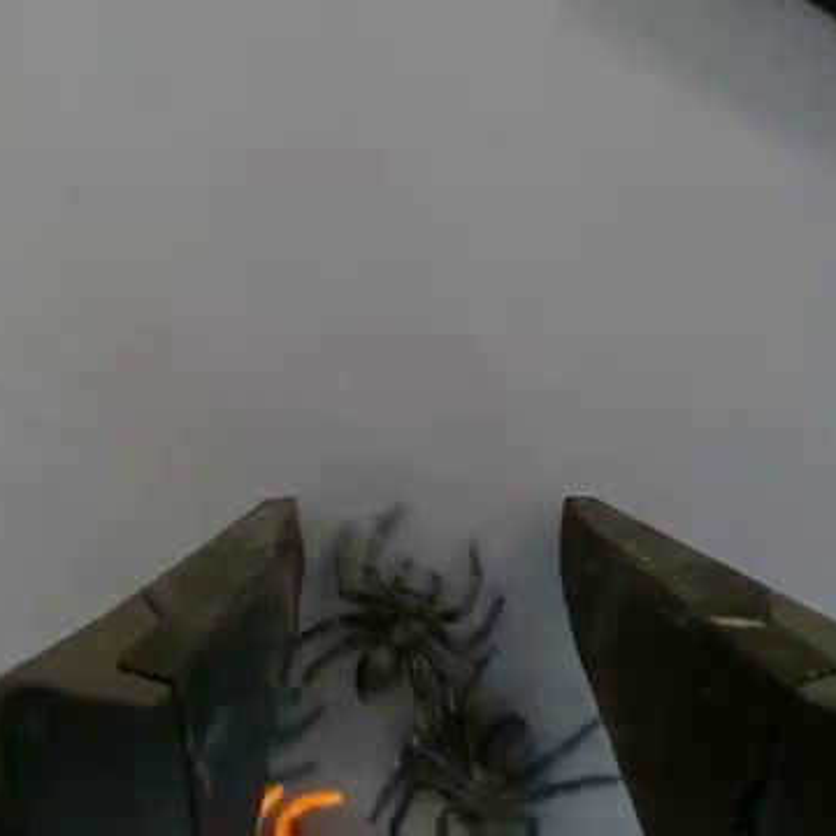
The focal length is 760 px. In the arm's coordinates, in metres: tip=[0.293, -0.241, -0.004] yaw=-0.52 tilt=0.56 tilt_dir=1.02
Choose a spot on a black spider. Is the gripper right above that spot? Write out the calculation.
Black spider: at (400, 625)
Going straight down, the gripper lands at: (426, 542)
Offset right in the image: about -0.003 m
Offset up in the image: about -0.012 m
Image right, in the arm's axes = (cos(yaw), sin(yaw)) = (cos(-0.52), sin(-0.52)) = (0.868, -0.497)
Image up, in the arm's axes = (-sin(yaw), cos(yaw)) = (0.497, 0.868)
Move = offset right * image right + offset up * image up = -0.003 * (0.868, -0.497) + (-0.012) * (0.497, 0.868) = (-0.009, -0.009) m
Goal = tip + move = (0.293, -0.241) + (-0.009, -0.009) = (0.284, -0.250) m
Length of the move = sqrt((-0.009)^2 + (-0.009)^2) = 0.013 m
Lined up (within 0.02 m)? 0.013 < 0.02, so yes
